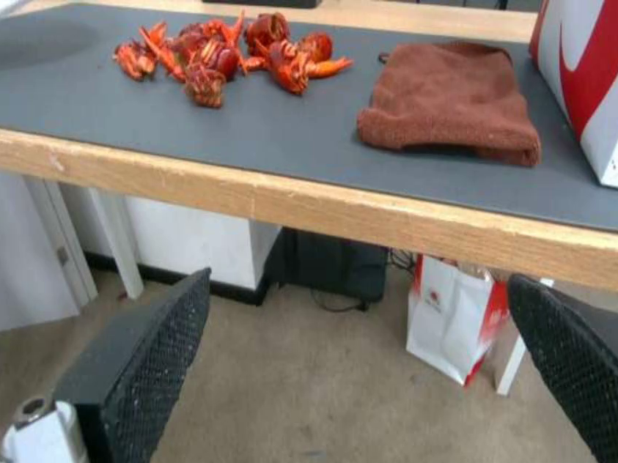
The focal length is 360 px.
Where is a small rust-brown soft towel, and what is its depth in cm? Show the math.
Pixel: (440, 94)
Edges: (374, 88), (526, 107)
Apparent size = √((526 - 374)² + (107 - 88)²) = 153 px
Physical size ≈ 12.7 cm
Distance from the camera = focal length · physical size / apparent size = 360 · 12.7 / 153 = 29.9 cm
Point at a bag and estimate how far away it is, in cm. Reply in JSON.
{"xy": [457, 316], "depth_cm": 102.9}
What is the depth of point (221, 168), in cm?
24.9
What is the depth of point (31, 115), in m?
0.300
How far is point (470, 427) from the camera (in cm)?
104.2
